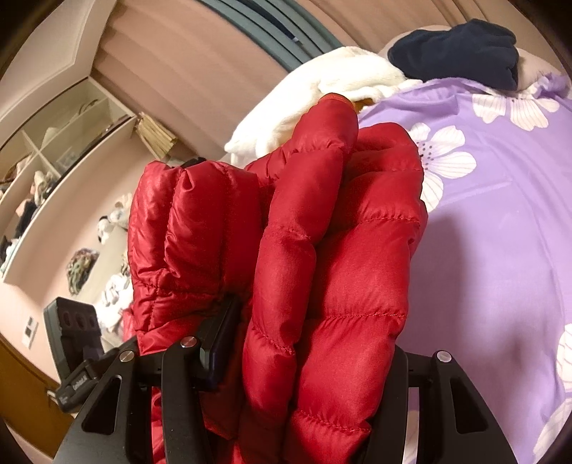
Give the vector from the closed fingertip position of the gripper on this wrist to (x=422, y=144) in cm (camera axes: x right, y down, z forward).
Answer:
(23.1, -20.9, 16.5)

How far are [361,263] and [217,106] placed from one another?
4.975 feet

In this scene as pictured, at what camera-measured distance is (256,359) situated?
7.5cm

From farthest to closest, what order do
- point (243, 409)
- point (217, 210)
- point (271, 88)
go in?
point (271, 88), point (217, 210), point (243, 409)

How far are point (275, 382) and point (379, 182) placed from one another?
92mm

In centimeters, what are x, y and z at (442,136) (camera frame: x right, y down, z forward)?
(26.0, -18.2, 26.5)

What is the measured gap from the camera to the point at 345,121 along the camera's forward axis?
0.091 meters

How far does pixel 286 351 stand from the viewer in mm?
73

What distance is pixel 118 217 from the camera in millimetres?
1180

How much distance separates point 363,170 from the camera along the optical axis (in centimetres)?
10.0

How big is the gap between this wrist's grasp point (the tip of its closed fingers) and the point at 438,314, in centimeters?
14.2

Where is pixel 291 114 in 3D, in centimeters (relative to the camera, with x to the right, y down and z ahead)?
(1.4, -30.7, 45.2)

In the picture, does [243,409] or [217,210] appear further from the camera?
[217,210]

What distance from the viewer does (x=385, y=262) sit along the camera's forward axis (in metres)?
0.071

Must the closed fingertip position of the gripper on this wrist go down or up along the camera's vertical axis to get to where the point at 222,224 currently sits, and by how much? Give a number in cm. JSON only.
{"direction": "up", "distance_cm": 4.8}

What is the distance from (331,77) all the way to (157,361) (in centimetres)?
55.4

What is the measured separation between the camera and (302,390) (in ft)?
0.238

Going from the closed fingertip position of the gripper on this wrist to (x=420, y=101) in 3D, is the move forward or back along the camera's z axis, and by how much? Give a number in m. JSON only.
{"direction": "forward", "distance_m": 0.149}

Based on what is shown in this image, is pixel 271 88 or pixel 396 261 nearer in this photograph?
pixel 396 261

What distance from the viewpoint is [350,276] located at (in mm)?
77

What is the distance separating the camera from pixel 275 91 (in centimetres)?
47.1

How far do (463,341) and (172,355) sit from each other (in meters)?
0.202

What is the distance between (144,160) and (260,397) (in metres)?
1.906

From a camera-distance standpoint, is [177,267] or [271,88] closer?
[177,267]

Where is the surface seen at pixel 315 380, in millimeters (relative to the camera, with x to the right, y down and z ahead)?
(11, 49, 70)

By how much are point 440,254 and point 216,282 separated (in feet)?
0.695

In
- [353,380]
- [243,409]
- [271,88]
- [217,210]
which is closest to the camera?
[353,380]
